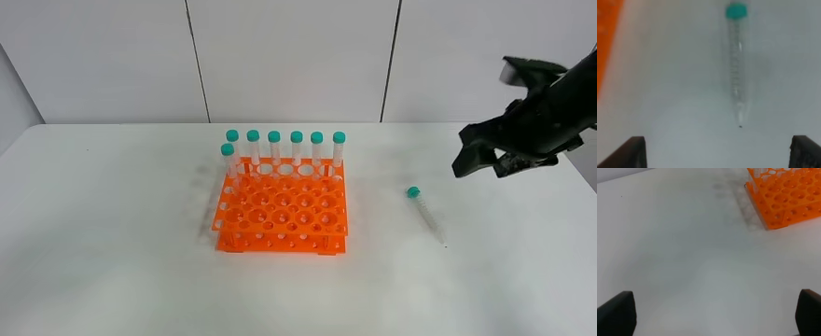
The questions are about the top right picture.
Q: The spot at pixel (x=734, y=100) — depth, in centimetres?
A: 27.6 cm
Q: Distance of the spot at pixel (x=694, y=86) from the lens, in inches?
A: 11.2 in
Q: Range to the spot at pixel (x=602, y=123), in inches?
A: 12.0 in
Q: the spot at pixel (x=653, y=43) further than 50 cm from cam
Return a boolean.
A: false
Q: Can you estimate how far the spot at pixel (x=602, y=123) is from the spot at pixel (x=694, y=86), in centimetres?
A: 11.4 cm
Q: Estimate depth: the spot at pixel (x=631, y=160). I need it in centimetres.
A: 9.8 cm
